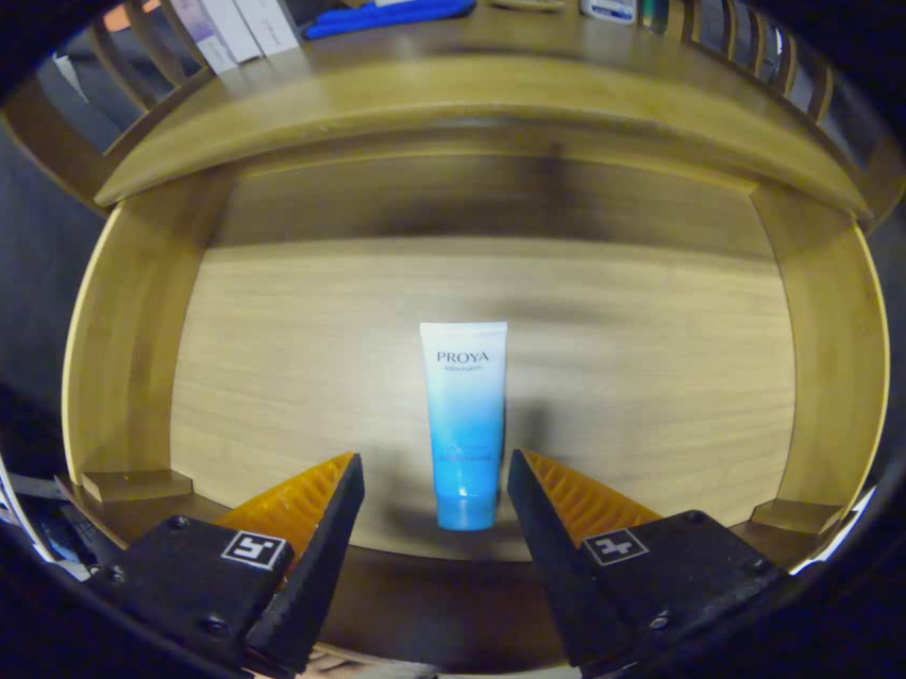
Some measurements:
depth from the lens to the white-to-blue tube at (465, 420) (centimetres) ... 17.4
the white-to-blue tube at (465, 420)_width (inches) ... 1.6
